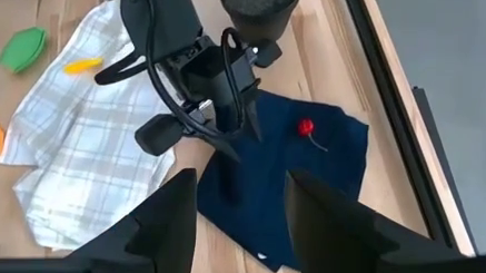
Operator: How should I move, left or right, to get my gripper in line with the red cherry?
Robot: Right.
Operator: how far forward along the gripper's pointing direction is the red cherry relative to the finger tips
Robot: 369 mm.
